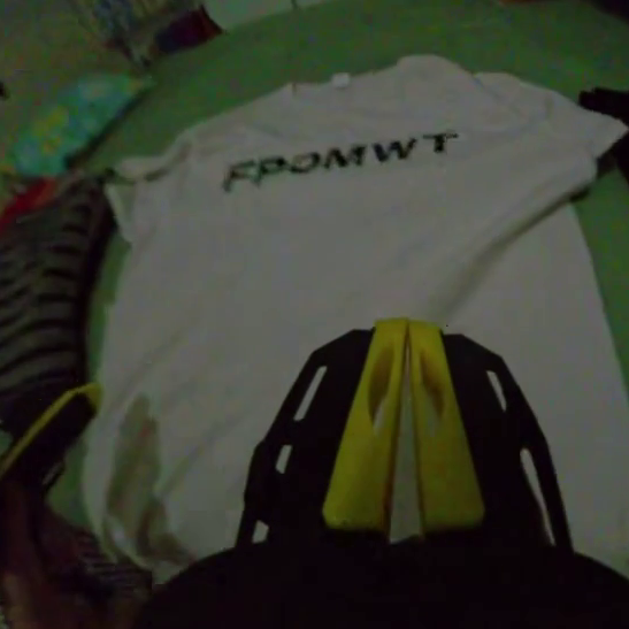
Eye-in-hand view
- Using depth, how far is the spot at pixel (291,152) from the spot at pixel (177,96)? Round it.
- 0.70 m
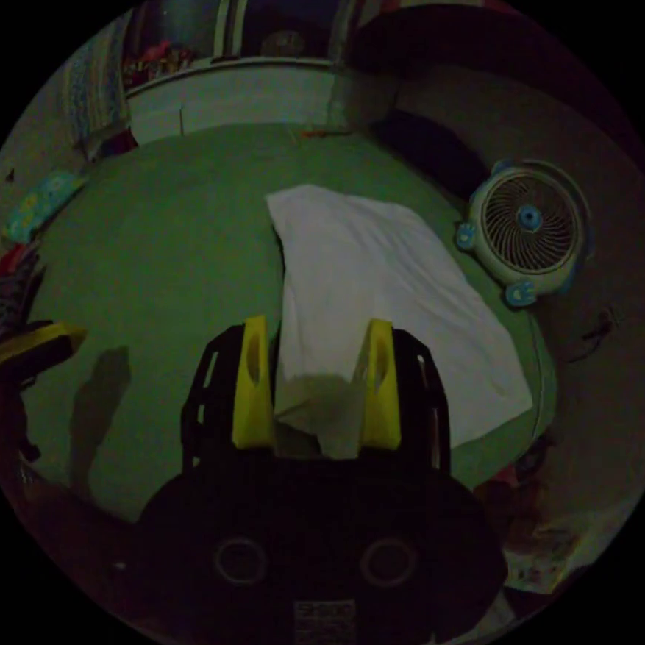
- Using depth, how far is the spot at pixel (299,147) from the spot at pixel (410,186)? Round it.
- 0.48 m
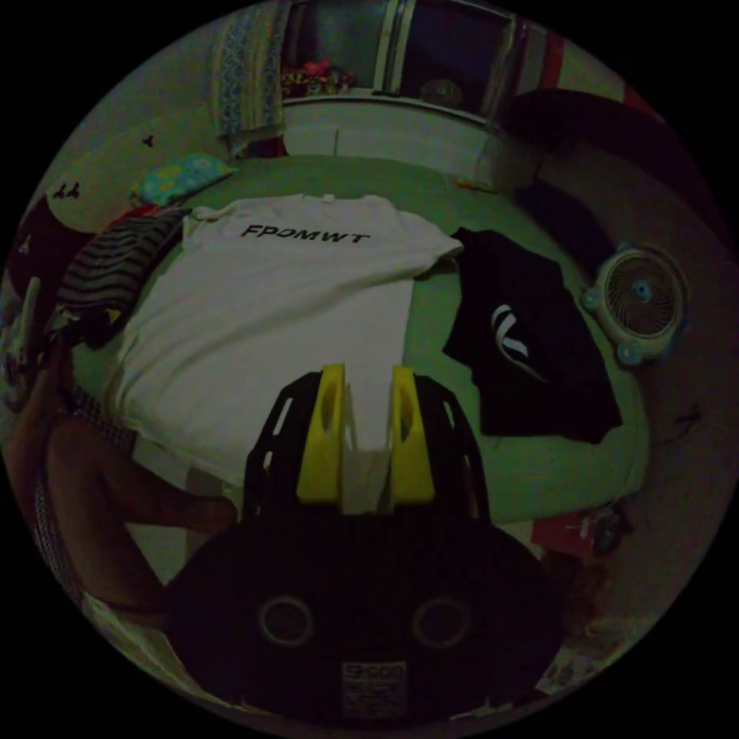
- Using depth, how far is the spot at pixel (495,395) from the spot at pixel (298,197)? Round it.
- 0.75 m
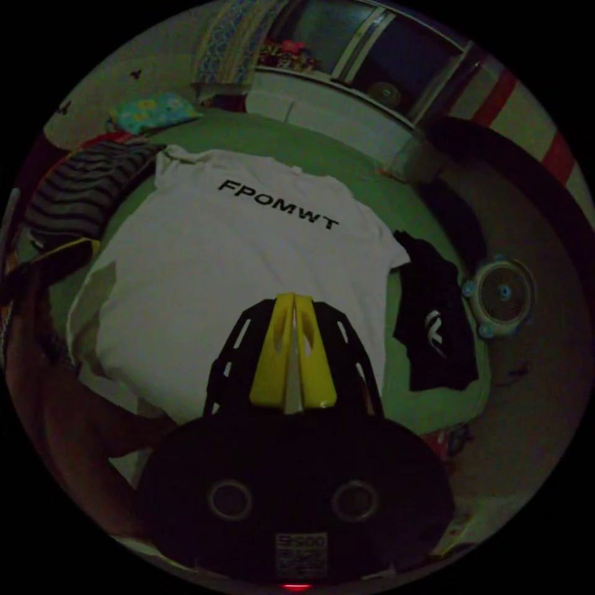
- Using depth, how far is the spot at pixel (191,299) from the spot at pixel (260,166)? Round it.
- 0.48 m
